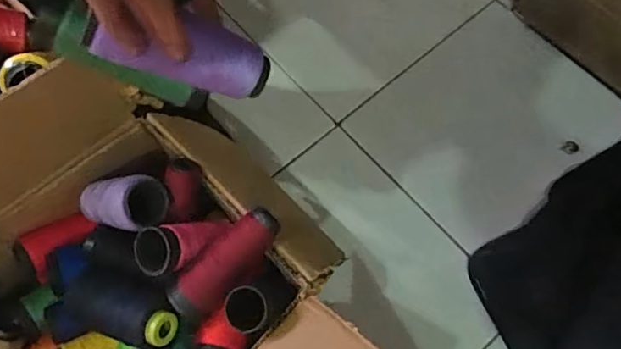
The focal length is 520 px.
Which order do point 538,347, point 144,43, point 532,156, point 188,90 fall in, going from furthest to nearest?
point 532,156 > point 538,347 > point 188,90 > point 144,43

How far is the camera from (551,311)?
0.711 m

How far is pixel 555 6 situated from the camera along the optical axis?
3.143 feet

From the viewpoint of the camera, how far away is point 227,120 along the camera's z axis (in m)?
0.873

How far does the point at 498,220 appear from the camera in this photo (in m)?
0.806

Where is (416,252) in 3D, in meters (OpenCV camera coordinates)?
(0.160, 0.117, 0.790)

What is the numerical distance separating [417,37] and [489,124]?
0.215 metres

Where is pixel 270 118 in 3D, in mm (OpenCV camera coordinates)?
(-68, -97, 899)

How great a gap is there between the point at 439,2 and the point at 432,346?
0.619m

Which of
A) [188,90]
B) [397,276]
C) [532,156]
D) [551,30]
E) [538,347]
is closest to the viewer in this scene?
[188,90]

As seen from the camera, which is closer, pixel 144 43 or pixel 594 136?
pixel 144 43

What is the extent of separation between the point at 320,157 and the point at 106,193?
1.367ft

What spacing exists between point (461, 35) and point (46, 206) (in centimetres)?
74.5

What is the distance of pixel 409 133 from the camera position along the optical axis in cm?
88.6

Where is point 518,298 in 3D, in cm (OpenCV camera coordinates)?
(29.3, 17.5, 73.8)

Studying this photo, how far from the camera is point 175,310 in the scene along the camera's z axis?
18.96 inches

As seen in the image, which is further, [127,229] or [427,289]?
[427,289]

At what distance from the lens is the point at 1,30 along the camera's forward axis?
50.3cm

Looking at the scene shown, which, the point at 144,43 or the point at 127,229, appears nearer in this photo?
the point at 144,43

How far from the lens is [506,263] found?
0.772m

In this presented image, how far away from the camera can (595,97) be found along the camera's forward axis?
894 mm

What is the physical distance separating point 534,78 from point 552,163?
171 mm

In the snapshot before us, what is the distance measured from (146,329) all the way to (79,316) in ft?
0.255
